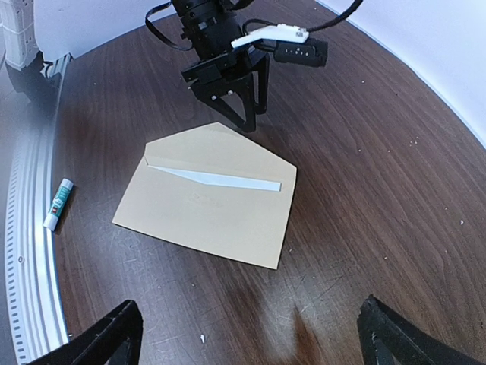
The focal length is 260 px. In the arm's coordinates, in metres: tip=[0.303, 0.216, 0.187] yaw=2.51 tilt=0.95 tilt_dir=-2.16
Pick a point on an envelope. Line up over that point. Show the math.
Envelope: at (208, 192)
Going straight down, the gripper lands at: (262, 318)
Offset right in the picture ≈ -0.063 m
Offset up in the picture ≈ 0.152 m
Picture right, in the arm's axes = (cos(yaw), sin(yaw)) = (cos(2.51), sin(2.51)) = (-0.807, 0.590)
Picture up, in the arm's axes = (-sin(yaw), cos(yaw)) = (-0.590, -0.807)
Move = offset right × picture right + offset up × picture up = -0.063 × (-0.807, 0.590) + 0.152 × (-0.590, -0.807) = (-0.039, -0.160) m
Goal = tip + move = (0.303, 0.216) + (-0.039, -0.160) = (0.264, 0.056) m
Length of the move = √((-0.039)² + (-0.160)²) = 0.165 m
Lined up to begin with (within 0.02 m)? 0.165 ≥ 0.02, so no
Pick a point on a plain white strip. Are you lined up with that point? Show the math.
Plain white strip: at (203, 178)
Going straight down, the gripper lands at: (262, 318)
Offset right in the picture ≈ -0.071 m
Offset up in the picture ≈ 0.173 m
Picture right, in the arm's axes = (cos(yaw), sin(yaw)) = (cos(2.51), sin(2.51)) = (-0.807, 0.590)
Picture up, in the arm's axes = (-sin(yaw), cos(yaw)) = (-0.590, -0.807)
Move = offset right × picture right + offset up × picture up = -0.071 × (-0.807, 0.590) + 0.173 × (-0.590, -0.807) = (-0.045, -0.182) m
Goal = tip + move = (0.303, 0.216) + (-0.045, -0.182) = (0.258, 0.034) m
Length of the move = √((-0.045)² + (-0.182)²) = 0.187 m
Lined up (within 0.02 m)? 0.187 ≥ 0.02, so no
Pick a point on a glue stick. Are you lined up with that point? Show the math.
Glue stick: at (61, 197)
Going straight down, the gripper lands at: (262, 318)
Offset right in the picture ≈ -0.297 m
Offset up in the picture ≈ 0.147 m
Picture right, in the arm's axes = (cos(yaw), sin(yaw)) = (cos(2.51), sin(2.51)) = (-0.807, 0.590)
Picture up, in the arm's axes = (-sin(yaw), cos(yaw)) = (-0.590, -0.807)
Move = offset right × picture right + offset up × picture up = -0.297 × (-0.807, 0.590) + 0.147 × (-0.590, -0.807) = (0.153, -0.294) m
Goal = tip + move = (0.303, 0.216) + (0.153, -0.294) = (0.456, -0.078) m
Length of the move = √(0.153² + (-0.294)²) = 0.331 m
Lined up (within 0.02 m)? 0.331 ≥ 0.02, so no
